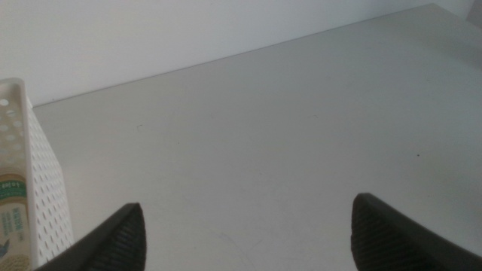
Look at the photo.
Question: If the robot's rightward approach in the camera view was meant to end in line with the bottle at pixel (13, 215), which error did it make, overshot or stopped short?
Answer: overshot

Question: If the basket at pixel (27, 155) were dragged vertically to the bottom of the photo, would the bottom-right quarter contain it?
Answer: no

